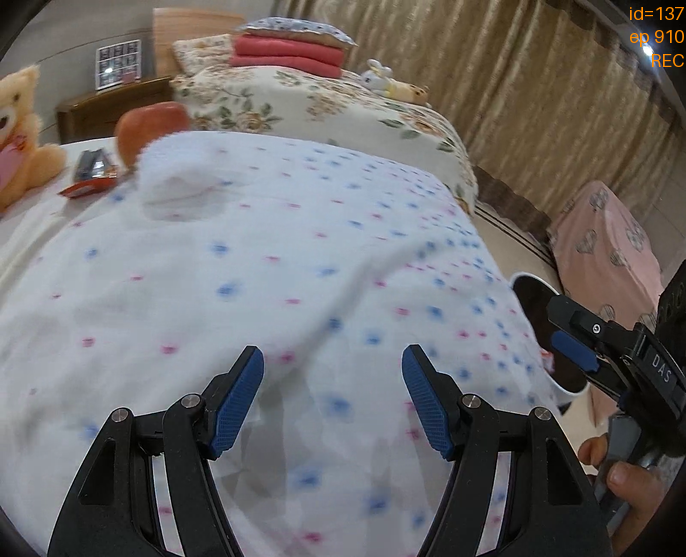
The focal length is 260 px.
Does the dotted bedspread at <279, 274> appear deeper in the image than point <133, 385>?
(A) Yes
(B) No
(A) Yes
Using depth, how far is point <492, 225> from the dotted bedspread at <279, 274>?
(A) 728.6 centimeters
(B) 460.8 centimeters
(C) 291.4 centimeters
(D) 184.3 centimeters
(D) 184.3 centimeters
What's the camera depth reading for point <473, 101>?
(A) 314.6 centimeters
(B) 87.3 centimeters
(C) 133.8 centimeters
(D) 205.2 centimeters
(C) 133.8 centimeters
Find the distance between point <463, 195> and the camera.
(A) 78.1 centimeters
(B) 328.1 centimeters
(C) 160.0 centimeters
(A) 78.1 centimeters
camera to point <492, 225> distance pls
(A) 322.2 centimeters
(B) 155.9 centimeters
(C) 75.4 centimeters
(B) 155.9 centimeters
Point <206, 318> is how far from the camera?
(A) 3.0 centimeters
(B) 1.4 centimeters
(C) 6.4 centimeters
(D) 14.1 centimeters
(D) 14.1 centimeters
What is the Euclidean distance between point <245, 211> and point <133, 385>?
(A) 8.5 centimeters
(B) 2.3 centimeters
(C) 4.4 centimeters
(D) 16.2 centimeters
(D) 16.2 centimeters
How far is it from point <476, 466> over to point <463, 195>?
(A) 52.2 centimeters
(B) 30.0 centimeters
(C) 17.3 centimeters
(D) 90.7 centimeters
(D) 90.7 centimeters
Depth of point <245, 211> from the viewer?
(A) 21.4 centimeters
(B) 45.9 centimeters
(A) 21.4 centimeters
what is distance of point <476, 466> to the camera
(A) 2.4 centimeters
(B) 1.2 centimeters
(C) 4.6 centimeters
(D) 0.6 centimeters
(C) 4.6 centimeters
